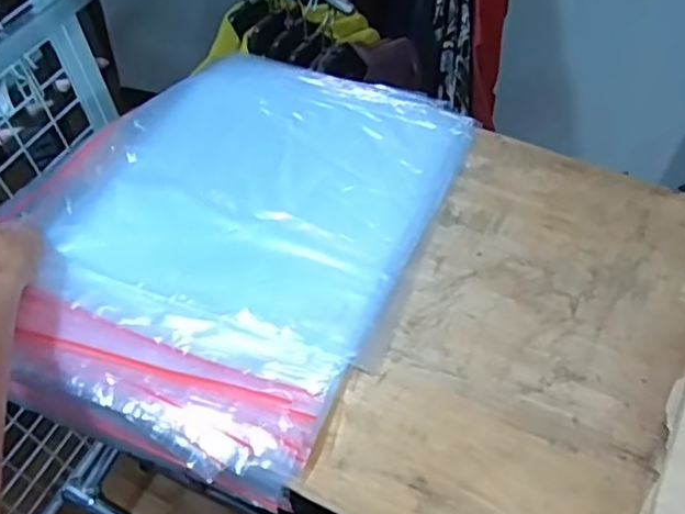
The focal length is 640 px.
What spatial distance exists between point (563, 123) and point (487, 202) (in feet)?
3.769

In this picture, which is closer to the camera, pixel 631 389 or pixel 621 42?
pixel 631 389

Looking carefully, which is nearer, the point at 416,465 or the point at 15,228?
the point at 416,465

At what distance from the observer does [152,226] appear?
0.636m

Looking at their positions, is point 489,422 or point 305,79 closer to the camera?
point 489,422

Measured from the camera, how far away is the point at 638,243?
587 mm

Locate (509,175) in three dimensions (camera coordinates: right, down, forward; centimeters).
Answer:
(17.2, -8.4, 65.5)

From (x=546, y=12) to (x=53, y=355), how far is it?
143.6 centimetres

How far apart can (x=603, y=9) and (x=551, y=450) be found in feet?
4.470

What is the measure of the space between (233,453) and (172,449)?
0.049 m

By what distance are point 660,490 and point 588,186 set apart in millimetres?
294

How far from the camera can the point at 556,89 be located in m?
1.628

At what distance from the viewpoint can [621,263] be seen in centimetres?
57.6

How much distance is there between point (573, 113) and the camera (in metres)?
1.644

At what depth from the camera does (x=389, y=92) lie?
2.392 ft

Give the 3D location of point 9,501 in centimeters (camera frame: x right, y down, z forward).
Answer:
(-52.7, 38.7, 104.0)

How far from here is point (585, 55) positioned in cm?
158.4

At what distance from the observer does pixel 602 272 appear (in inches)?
22.52

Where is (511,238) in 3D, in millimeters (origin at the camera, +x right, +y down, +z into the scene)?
(160, -17, 603)

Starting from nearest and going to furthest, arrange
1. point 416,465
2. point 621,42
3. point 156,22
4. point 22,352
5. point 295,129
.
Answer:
1. point 416,465
2. point 22,352
3. point 295,129
4. point 621,42
5. point 156,22

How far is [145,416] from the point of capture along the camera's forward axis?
0.509 meters

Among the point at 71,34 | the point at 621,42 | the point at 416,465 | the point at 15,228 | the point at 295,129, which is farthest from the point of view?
the point at 621,42

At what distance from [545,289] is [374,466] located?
0.219 metres
